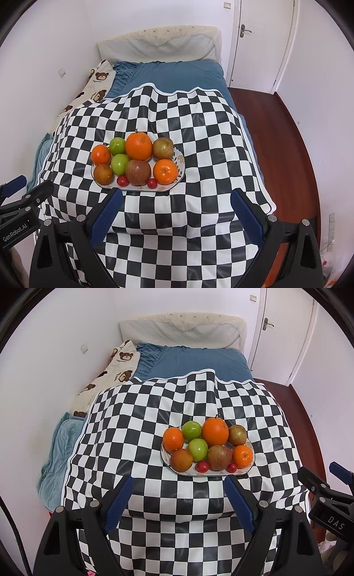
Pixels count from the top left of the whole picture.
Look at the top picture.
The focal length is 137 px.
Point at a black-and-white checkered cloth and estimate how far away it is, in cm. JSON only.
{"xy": [210, 154], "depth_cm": 35.1}
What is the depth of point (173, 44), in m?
1.182
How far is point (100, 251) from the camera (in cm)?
25.6
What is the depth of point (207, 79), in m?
1.076
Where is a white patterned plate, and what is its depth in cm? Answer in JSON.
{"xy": [180, 168], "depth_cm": 35.9}
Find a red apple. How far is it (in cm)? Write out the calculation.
Location: (138, 172)
Endpoints: (125, 171), (151, 175)
Span in the image = √((151 - 125)² + (175 - 171)²) = 26 px
Physical span ≈ 6.2 cm
Distance from the camera = focal length × physical span / span in the image = 137 × 6.2 / 26 = 32.7 cm
